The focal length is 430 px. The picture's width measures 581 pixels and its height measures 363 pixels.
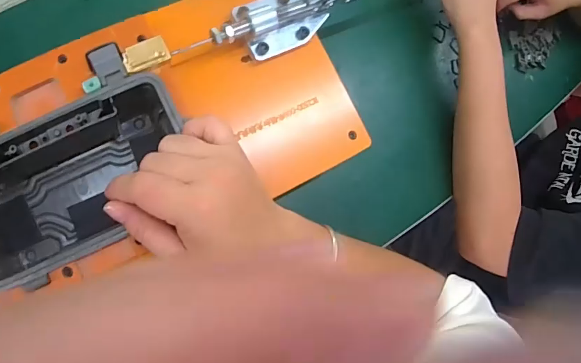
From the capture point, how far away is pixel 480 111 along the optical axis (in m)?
0.443

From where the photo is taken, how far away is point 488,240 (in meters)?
0.452

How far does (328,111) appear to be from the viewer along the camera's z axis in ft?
1.169

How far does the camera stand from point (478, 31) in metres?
0.426

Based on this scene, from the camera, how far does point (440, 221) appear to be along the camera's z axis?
71.7 cm

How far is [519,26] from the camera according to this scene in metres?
0.572

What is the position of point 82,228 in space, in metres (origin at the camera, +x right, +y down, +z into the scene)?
(-0.164, 0.040, 0.311)

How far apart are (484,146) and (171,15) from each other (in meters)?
0.354

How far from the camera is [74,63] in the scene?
266 mm

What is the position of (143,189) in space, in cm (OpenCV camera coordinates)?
(-8.4, 0.5, 23.6)

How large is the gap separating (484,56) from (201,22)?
0.312m

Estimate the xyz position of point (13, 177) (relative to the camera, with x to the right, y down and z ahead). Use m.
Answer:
(-0.229, 0.000, 0.303)

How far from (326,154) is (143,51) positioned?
0.538 ft

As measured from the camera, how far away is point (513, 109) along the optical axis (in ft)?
1.847

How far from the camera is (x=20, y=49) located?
0.354 m
